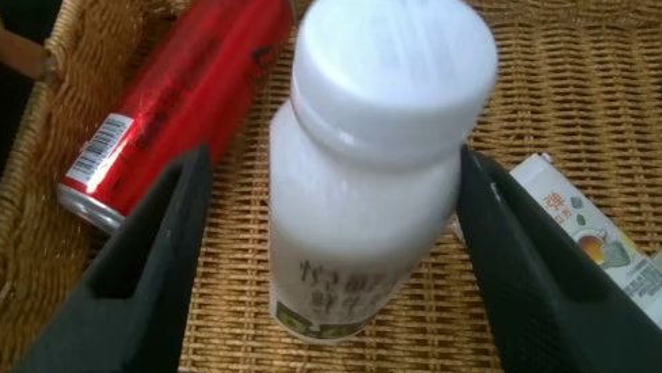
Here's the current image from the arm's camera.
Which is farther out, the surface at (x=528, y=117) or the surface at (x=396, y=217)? surface at (x=528, y=117)
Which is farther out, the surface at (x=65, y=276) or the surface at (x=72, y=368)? surface at (x=65, y=276)
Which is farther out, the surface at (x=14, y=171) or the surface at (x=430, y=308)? surface at (x=430, y=308)
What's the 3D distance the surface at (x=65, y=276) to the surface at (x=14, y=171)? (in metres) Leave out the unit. 0.059
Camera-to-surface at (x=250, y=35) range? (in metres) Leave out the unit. 0.221
